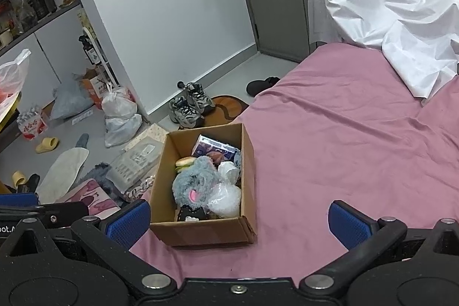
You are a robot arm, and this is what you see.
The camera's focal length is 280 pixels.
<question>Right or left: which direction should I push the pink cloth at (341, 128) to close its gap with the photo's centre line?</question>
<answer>Left</answer>
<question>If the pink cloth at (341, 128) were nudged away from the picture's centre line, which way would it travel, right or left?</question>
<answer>Right</answer>
